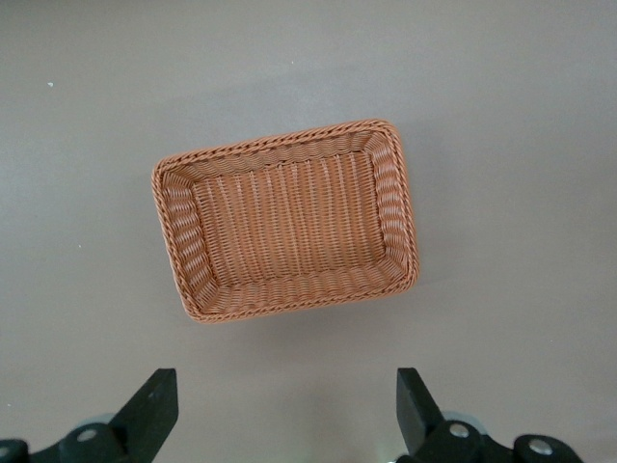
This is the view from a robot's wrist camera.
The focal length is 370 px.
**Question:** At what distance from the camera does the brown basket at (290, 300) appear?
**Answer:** about 54.9 cm

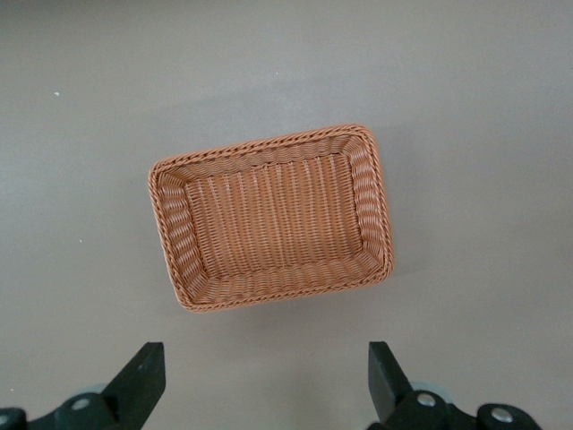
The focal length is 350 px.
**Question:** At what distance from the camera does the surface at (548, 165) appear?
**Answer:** about 56.4 cm

